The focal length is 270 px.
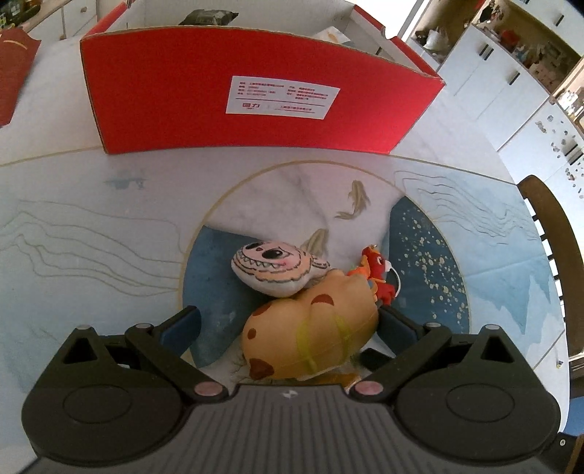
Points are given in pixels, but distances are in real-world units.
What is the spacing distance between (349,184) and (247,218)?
101 mm

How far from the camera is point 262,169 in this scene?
0.216 metres

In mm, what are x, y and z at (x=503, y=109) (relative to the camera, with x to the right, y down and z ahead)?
(1623, -1014, 1404)

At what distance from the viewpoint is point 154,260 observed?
0.528 feet

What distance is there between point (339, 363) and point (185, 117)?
18.8cm

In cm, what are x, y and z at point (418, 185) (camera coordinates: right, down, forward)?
(14.0, -6.2, 26.7)

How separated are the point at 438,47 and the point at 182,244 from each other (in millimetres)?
3055

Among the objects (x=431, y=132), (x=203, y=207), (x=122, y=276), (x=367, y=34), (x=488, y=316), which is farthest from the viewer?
(x=431, y=132)

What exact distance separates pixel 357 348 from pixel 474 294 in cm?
18.2

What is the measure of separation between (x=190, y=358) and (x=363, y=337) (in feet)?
0.319

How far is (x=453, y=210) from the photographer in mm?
270

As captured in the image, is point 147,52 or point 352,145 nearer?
point 147,52

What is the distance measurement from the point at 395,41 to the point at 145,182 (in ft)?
0.922

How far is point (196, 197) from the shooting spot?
0.621 feet

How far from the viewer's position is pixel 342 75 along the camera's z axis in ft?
0.540

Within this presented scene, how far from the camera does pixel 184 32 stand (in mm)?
110

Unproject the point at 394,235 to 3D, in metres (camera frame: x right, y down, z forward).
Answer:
(0.092, -0.007, 0.225)

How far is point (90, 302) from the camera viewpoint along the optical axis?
136 millimetres

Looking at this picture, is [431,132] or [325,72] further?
[431,132]

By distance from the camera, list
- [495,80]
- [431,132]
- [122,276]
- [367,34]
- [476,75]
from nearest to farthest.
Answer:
[122,276], [367,34], [431,132], [495,80], [476,75]

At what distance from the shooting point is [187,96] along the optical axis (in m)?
0.157

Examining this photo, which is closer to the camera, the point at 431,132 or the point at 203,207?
the point at 203,207

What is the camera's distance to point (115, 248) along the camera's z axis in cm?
15.6
